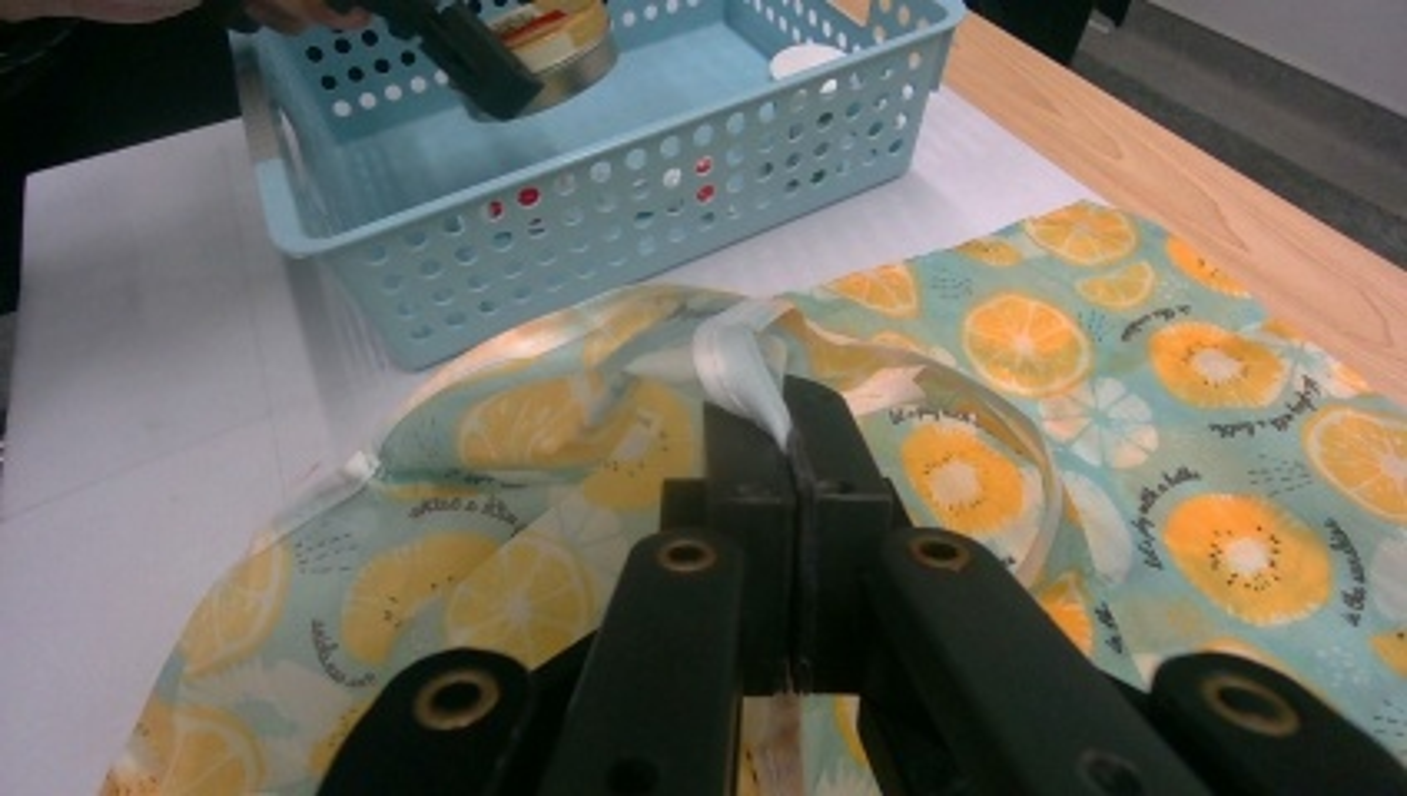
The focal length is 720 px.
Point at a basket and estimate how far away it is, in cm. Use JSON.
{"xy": [476, 223], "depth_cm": 26.7}
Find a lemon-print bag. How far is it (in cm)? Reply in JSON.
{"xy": [1110, 422], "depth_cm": 27.2}
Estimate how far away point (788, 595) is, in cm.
8.1
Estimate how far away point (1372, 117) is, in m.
1.27
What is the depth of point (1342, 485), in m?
0.24
